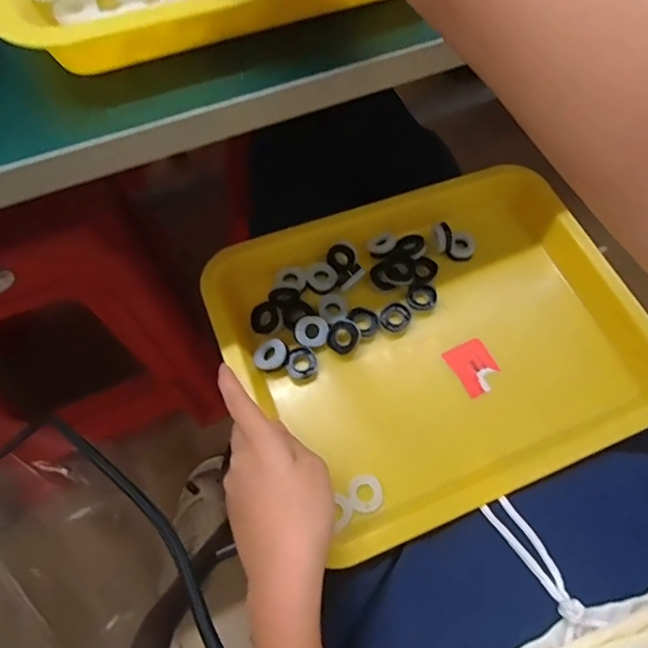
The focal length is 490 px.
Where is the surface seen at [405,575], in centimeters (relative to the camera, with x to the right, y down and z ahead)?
(5.3, 16.5, 31.6)

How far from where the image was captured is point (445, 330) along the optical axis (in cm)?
42.1

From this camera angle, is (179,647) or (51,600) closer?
(51,600)

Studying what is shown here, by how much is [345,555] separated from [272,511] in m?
0.06

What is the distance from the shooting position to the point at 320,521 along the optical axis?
29.1cm

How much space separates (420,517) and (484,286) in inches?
7.90

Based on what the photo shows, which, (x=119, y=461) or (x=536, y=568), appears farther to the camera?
(x=119, y=461)

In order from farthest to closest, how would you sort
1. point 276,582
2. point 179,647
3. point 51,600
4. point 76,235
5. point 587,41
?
point 179,647 → point 51,600 → point 76,235 → point 276,582 → point 587,41

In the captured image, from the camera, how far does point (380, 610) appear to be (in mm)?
309

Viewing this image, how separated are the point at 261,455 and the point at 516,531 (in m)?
0.17

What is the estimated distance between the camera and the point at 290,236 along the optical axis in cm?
43.7

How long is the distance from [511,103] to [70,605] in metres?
0.74

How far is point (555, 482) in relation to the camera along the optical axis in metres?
0.34

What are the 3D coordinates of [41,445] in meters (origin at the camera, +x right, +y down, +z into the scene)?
(-0.365, 0.158, 0.649)

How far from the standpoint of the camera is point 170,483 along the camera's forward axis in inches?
32.68

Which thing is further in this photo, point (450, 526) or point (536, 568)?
point (450, 526)

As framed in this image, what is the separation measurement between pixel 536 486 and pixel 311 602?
0.565 feet

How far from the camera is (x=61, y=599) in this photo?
629 mm

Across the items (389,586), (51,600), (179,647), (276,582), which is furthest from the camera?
(179,647)

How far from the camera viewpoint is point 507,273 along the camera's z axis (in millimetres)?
417

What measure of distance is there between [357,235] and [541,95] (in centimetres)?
26.8

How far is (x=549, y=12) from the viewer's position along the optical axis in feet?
0.56

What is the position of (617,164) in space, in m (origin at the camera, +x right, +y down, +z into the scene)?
(0.106, -0.057, 0.175)
